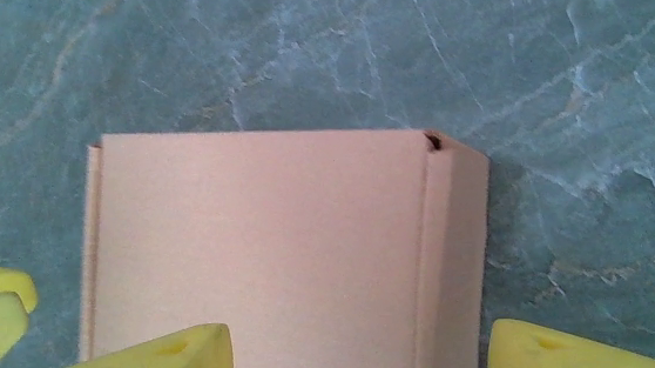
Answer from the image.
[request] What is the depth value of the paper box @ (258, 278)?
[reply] 5.5 inches.
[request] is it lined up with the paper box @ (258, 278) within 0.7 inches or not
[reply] No.
